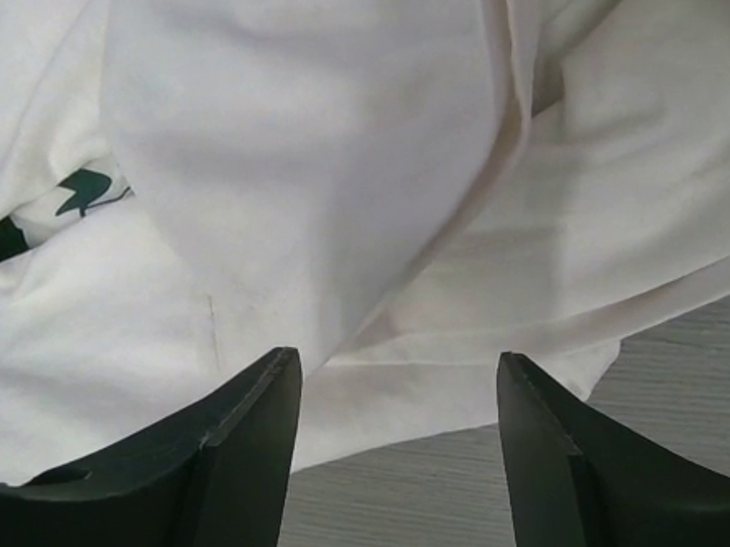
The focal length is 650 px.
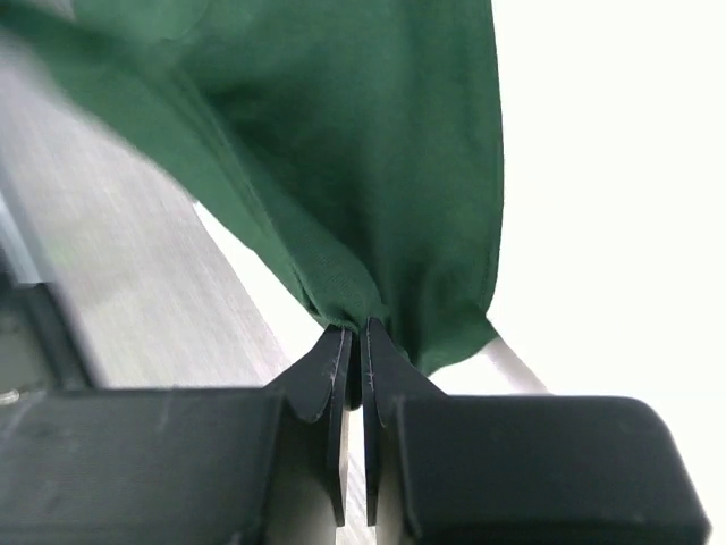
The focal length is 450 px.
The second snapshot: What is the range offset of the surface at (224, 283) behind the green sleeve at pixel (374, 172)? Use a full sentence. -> The front-to-back separation from the green sleeve at pixel (374, 172) back to the surface at (224, 283) is 45 mm.
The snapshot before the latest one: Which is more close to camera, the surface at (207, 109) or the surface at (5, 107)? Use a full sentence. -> The surface at (207, 109) and the surface at (5, 107) differ in depth, and the closer of them is the surface at (207, 109).
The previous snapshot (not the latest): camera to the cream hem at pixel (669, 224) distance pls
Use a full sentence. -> Looking through the camera, the cream hem at pixel (669, 224) is about 182 mm away.
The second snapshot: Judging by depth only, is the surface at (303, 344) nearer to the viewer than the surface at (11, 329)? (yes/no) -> Yes
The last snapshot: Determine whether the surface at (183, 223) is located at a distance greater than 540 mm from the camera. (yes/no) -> No
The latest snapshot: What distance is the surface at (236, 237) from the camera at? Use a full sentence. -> From the lens, the surface at (236, 237) is about 216 mm away.
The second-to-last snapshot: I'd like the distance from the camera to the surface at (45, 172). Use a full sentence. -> From the lens, the surface at (45, 172) is about 230 mm away.
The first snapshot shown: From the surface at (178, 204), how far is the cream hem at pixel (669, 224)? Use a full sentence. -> The distance of the surface at (178, 204) from the cream hem at pixel (669, 224) is about 141 mm.
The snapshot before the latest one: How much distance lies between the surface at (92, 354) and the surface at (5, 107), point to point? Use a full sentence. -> The distance separating the surface at (92, 354) and the surface at (5, 107) is roughly 90 mm.
